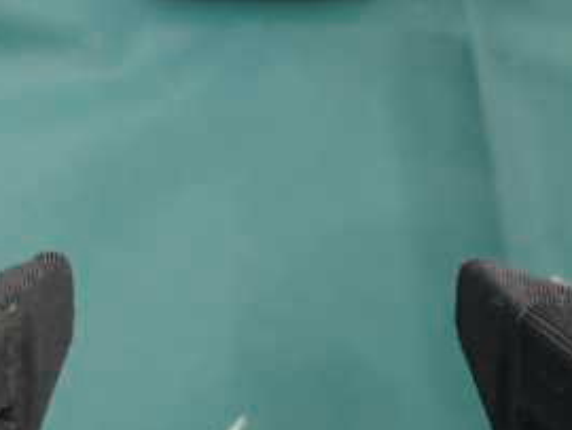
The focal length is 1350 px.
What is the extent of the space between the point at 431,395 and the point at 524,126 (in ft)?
0.445

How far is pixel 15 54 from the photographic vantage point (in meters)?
0.523

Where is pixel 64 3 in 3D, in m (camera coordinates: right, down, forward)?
(-0.089, -0.085, 0.541)

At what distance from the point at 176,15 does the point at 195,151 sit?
0.252ft

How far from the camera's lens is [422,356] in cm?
42.6

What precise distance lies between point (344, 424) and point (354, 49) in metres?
0.180

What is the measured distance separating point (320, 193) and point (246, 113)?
5.0cm

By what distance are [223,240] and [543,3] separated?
18.7 centimetres

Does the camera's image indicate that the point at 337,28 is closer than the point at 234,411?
No

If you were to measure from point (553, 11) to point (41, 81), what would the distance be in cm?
21.0

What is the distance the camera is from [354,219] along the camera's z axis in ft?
1.538

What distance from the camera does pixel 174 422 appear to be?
0.405 meters

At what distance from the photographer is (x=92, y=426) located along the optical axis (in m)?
0.404

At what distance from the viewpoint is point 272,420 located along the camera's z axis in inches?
16.00

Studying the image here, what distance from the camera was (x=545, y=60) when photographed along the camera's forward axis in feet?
1.756

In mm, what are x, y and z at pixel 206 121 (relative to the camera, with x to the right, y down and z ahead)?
(-30, -35, 502)

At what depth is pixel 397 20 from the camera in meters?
0.546

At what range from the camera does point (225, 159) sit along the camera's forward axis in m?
0.488

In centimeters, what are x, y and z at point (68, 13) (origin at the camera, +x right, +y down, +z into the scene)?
(-8.7, -8.1, 53.8)

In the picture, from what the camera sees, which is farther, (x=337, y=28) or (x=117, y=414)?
(x=337, y=28)
